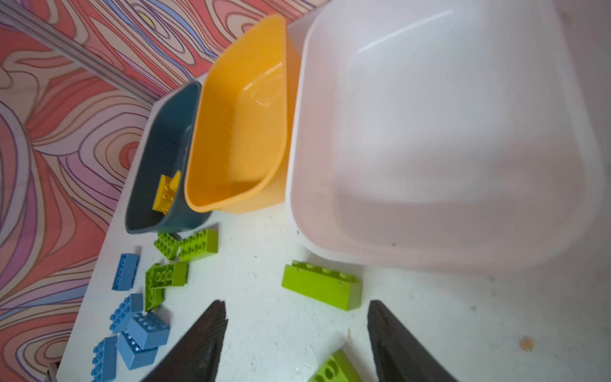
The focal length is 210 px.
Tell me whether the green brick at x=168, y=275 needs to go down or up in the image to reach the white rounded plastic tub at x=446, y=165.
up
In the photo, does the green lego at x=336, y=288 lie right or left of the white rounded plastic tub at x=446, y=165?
left
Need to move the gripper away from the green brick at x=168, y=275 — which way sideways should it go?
right
